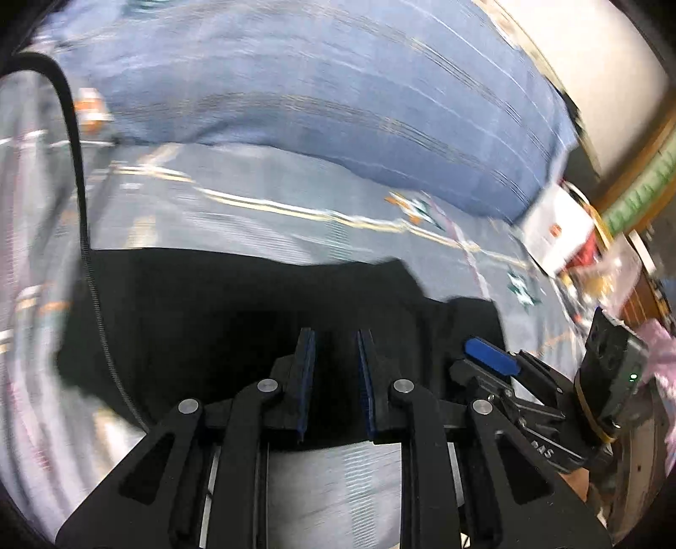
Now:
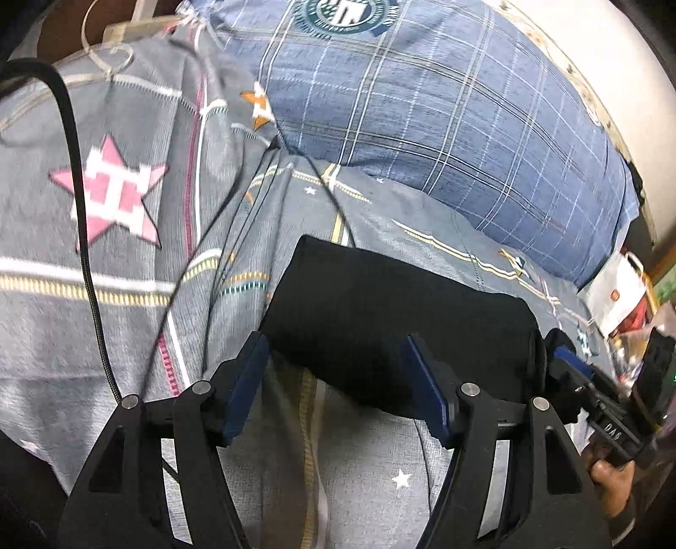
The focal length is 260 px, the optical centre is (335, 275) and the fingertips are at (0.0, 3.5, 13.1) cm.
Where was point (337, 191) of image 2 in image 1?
[151, 178]
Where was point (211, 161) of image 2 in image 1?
[27, 195]
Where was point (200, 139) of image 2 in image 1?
[19, 178]
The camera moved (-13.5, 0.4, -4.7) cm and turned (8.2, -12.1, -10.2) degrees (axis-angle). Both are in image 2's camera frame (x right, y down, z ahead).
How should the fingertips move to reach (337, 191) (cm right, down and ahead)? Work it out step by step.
Match in image 1: (151, 178)
Lens distortion: too large to triangulate
Depth ≈ 30.9 cm
Right of the camera ≈ 0.3 cm
Down from the camera ≈ -10.4 cm
From the fingertips = (right, down, depth) − fingertips = (0.3, -10.4, 30.9) − (0.0, 3.5, 13.1) = (0.3, -13.9, 17.8) cm
Is that point where the fingertips would close? no
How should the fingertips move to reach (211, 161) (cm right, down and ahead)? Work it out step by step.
Match in image 1: (27, 195)
Lens distortion: too large to triangulate
Depth ≈ 22.5 cm
Right of the camera ≈ -12.7 cm
Down from the camera ≈ -11.7 cm
From the fingertips = (right, down, depth) − fingertips = (-12.7, -11.7, 22.5) − (0.0, 3.5, 13.1) = (-12.7, -15.2, 9.4) cm
Is that point where the fingertips would close? no
